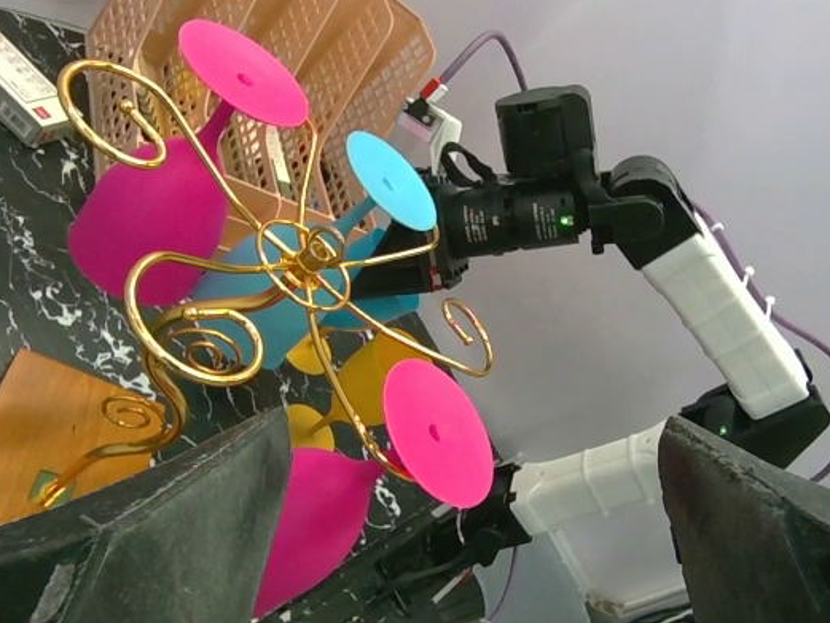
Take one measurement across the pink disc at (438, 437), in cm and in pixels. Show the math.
Real span ~ 7.4 cm
Opposite edges: (401, 362), (473, 506)
Span in pixels = sqrt((473 - 401)**2 + (506 - 362)**2) = 161 px
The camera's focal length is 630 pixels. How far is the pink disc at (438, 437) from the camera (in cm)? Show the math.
Distance = focal length * real span / span in pixels = 630 * 7.4 / 161 = 29.0 cm
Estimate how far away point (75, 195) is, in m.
0.618
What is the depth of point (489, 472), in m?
0.306
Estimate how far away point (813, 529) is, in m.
0.081
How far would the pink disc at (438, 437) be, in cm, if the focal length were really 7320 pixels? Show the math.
Distance = focal length * real span / span in pixels = 7320 * 7.4 / 161 = 336.4 cm
